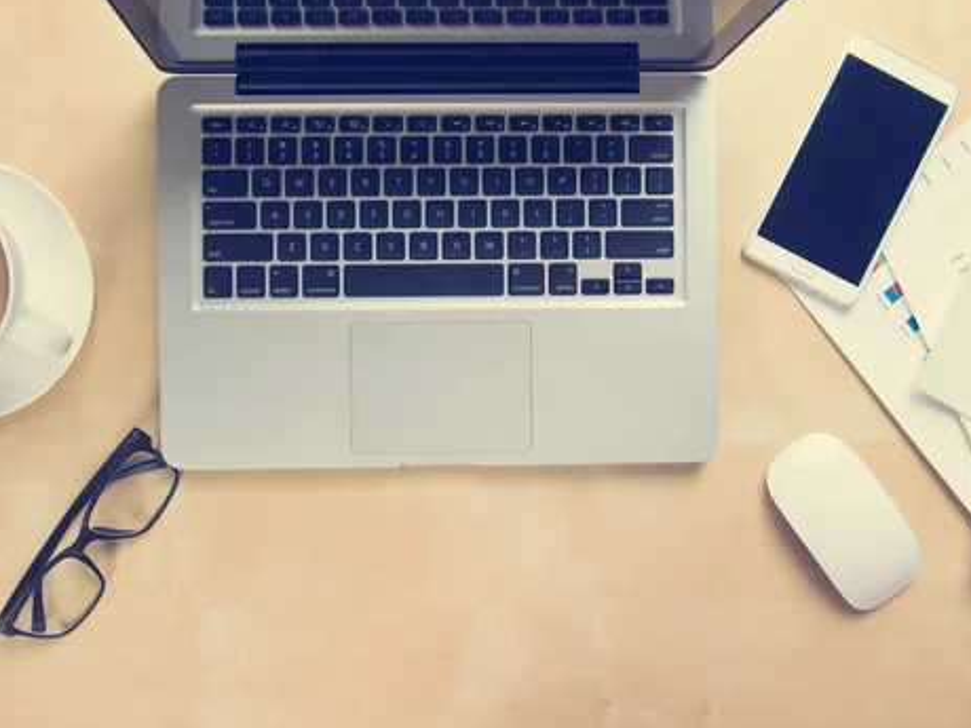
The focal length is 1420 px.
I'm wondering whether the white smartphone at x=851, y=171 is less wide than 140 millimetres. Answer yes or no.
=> Yes
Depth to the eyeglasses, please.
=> 836 millimetres
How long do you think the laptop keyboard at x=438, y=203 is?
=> 271 millimetres
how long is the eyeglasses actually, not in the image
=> 134 millimetres
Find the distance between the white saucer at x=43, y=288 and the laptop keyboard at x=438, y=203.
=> 227 millimetres
